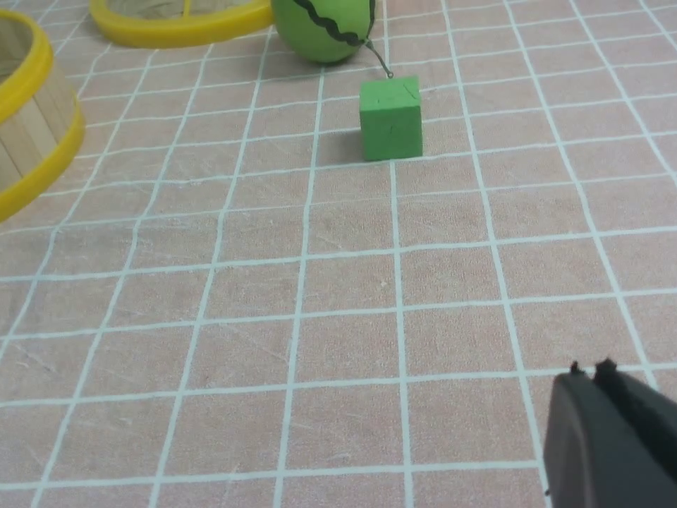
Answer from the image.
Seen from the camera, of pixel (199,93) and pixel (345,260) the further one is pixel (199,93).
Seen from the camera, of pixel (103,365) and pixel (661,133) the further one is pixel (661,133).
Seen from the camera, of pixel (220,81) and pixel (22,240) the further one is pixel (220,81).
Pixel (600,335) has a depth from the camera of 11 in.
In the real scene, pixel (22,240) and pixel (661,133) are separated by 15 in, point to point.
Pixel (220,81) lies at a distance from pixel (103,365) of about 11 in.
